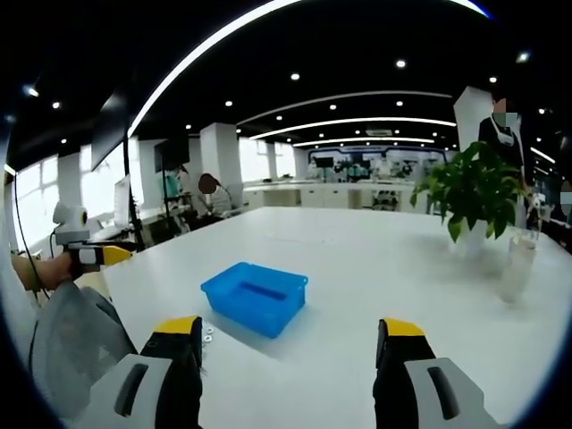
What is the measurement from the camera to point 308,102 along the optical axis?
325.7cm

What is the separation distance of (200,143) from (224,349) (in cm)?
493.1

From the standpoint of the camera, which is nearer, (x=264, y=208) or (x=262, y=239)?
(x=262, y=239)

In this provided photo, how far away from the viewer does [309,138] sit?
5.506m

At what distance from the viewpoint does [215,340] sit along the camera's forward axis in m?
0.247

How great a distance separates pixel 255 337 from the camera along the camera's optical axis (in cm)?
25.7

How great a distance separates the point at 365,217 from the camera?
2.935 feet

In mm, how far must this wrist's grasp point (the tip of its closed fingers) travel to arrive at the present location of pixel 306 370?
139

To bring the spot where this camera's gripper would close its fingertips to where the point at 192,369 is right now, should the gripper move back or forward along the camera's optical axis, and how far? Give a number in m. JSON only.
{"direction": "back", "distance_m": 0.039}

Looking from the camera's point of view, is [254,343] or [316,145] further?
[316,145]

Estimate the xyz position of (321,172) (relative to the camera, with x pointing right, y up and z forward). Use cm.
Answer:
(103.2, 177.9, 569.4)

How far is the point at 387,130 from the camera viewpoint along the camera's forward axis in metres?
4.520

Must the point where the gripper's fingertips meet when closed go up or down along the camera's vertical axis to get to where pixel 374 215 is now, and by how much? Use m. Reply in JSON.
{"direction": "up", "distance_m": 0.134}

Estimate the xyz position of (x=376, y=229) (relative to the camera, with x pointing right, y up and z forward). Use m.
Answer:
(0.361, 0.001, 0.713)

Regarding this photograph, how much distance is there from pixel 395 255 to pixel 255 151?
19.040 feet

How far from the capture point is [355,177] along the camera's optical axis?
16.979 feet

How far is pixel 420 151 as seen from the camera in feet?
13.890

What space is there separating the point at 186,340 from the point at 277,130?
5.703 metres

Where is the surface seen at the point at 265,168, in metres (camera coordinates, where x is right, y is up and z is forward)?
(-0.729, 1.968, 5.838)

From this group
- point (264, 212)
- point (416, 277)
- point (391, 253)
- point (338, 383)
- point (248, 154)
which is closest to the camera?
point (338, 383)

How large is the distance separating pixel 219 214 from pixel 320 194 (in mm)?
1539

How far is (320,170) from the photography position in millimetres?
5680

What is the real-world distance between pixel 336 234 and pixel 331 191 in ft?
7.300

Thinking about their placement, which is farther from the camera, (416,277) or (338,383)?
(416,277)

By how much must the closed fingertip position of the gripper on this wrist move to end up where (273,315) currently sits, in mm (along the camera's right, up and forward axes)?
(-25, -57, 114)

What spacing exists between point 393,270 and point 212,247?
0.601 meters

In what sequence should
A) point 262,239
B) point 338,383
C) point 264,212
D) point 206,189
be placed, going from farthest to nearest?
1. point 206,189
2. point 264,212
3. point 262,239
4. point 338,383
